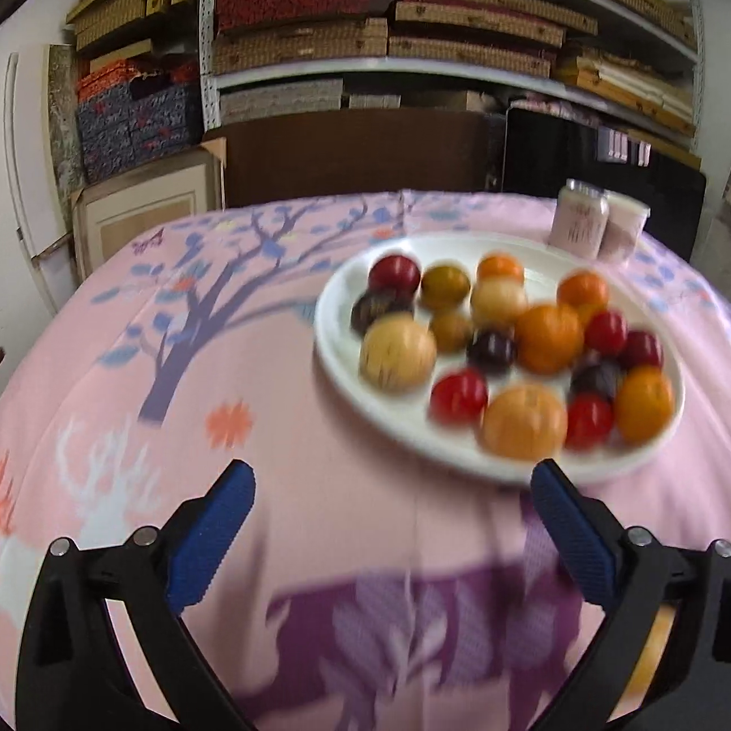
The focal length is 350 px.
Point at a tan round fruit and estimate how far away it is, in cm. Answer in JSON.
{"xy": [398, 351], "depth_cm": 17.4}
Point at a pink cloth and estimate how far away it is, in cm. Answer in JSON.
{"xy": [383, 591], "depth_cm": 12.5}
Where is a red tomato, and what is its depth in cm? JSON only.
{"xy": [590, 415], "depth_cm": 15.3}
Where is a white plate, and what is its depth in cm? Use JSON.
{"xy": [439, 249], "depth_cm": 29.9}
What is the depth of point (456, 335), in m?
0.209
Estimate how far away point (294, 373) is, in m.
0.215
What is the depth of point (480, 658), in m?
0.101
